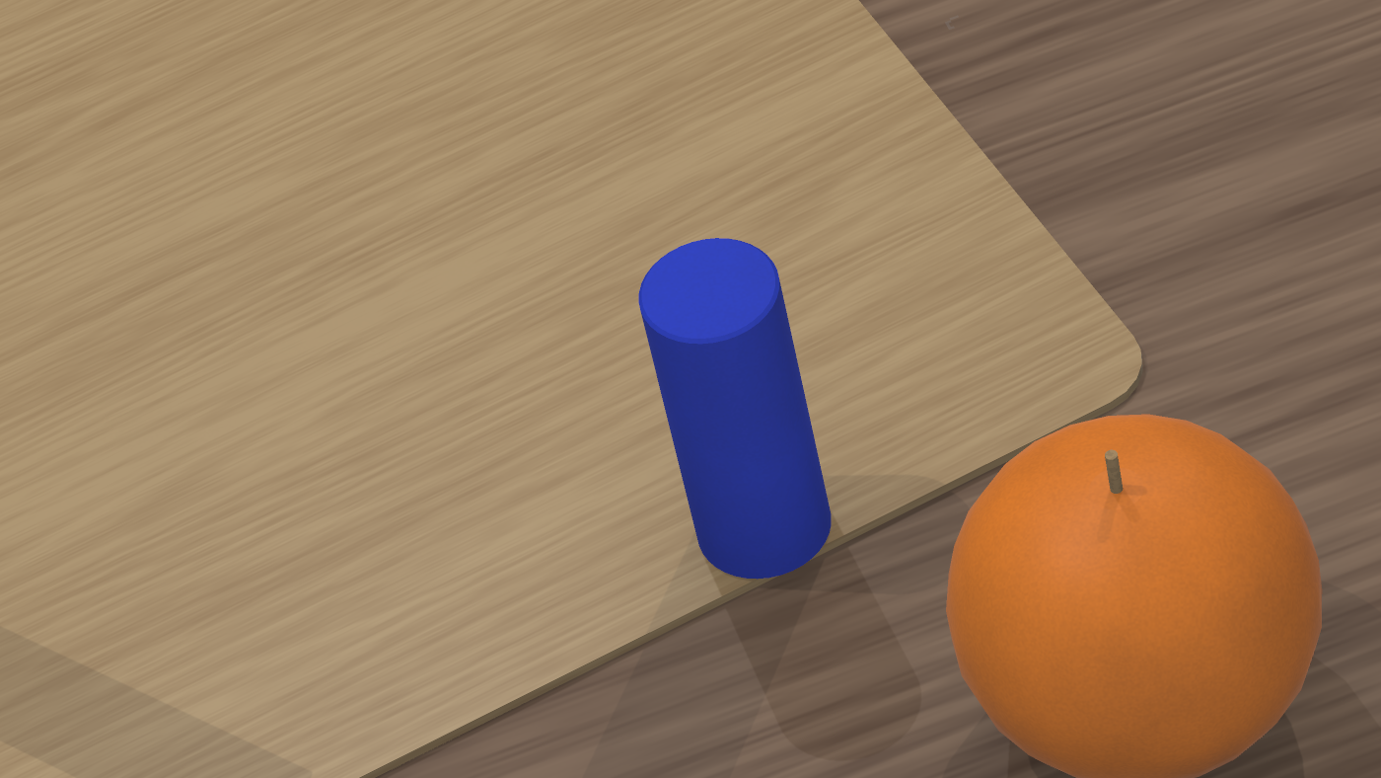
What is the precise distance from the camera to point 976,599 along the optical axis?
41.50 inches

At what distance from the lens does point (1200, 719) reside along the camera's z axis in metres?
1.043

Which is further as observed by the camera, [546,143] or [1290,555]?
[546,143]

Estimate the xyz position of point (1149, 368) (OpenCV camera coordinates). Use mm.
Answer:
(99, -4, 1158)

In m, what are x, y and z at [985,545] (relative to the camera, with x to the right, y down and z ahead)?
(0.058, 0.031, 1.055)

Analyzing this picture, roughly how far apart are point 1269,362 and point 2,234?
297mm

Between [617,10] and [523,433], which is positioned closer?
[523,433]

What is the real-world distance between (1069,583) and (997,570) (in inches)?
0.67

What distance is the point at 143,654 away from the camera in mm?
1147

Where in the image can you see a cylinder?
(736, 407)

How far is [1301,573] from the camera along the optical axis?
1052mm

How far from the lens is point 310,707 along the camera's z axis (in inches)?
44.48

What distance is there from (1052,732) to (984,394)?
126mm

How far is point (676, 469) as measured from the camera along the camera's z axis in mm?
1157

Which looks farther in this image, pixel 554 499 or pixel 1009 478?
pixel 554 499

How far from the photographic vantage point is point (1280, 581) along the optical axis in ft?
3.433

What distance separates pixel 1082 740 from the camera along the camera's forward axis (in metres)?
1.049
